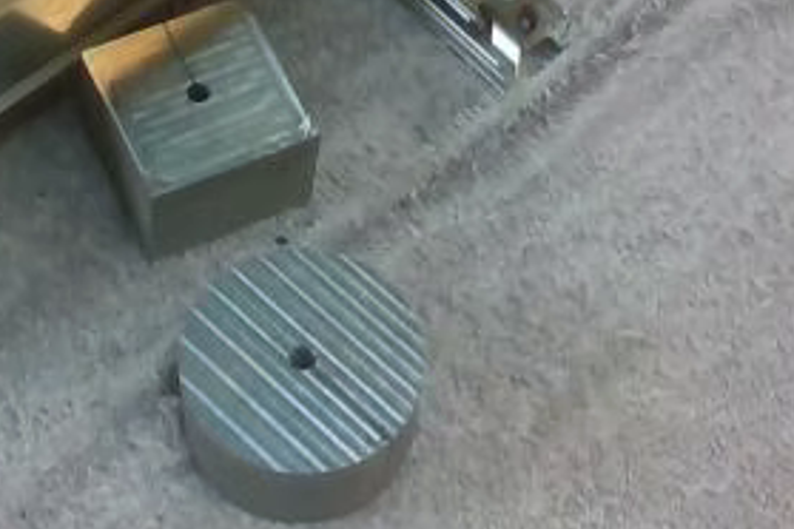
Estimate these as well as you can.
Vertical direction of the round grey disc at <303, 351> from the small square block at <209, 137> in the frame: down
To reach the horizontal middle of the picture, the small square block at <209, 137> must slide right.
